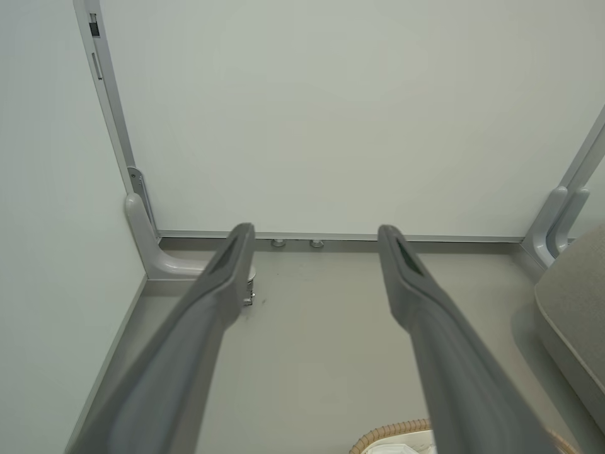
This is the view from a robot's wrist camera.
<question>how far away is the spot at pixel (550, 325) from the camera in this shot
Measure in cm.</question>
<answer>Looks like 53.7 cm.</answer>
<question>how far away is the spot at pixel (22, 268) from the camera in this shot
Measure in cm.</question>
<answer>Looks like 30.0 cm.</answer>
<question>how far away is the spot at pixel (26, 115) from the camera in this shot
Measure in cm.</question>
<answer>Looks like 29.3 cm.</answer>
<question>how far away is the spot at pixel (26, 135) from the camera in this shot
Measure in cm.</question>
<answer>Looks like 29.4 cm.</answer>
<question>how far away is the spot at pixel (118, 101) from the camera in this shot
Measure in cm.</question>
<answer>Looks like 52.6 cm.</answer>
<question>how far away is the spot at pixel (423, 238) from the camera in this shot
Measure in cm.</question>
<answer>Looks like 77.8 cm.</answer>
